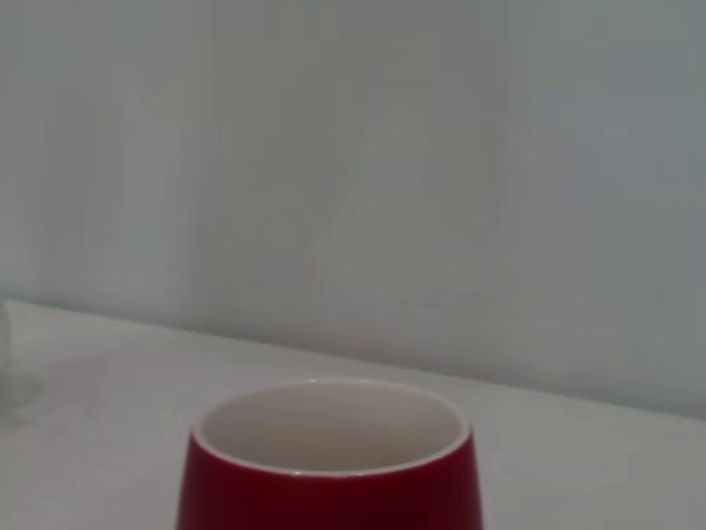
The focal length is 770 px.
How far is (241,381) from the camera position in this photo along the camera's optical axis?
54.6 centimetres

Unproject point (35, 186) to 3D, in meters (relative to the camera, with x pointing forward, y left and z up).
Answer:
(0.694, 0.279, 0.069)

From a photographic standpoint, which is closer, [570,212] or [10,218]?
[570,212]

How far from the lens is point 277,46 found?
1.876ft

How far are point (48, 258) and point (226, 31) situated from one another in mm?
271

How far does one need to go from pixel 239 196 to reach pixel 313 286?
92 mm

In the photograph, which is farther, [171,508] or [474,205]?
[474,205]

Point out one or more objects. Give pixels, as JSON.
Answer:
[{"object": "red cup", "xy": [333, 504]}]

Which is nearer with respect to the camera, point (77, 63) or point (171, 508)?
point (171, 508)

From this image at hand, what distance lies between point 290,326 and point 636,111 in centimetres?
29.7

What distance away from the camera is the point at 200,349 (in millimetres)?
616

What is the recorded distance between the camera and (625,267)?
0.503 meters

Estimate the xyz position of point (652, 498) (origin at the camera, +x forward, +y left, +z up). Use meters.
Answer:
(0.405, -0.156, -0.122)

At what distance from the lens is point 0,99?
692mm

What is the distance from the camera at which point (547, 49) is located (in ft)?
1.625

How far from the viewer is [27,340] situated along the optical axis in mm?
634

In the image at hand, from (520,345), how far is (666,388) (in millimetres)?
97

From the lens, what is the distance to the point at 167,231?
64.5 cm
